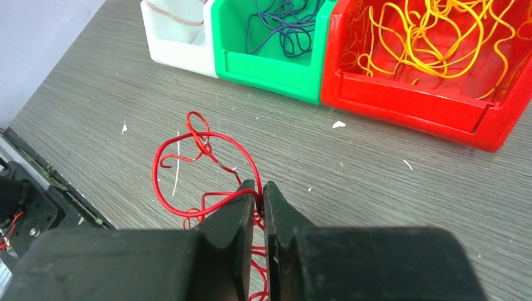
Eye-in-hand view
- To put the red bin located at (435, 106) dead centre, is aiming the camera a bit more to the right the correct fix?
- yes
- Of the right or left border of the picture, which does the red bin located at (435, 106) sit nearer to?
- right
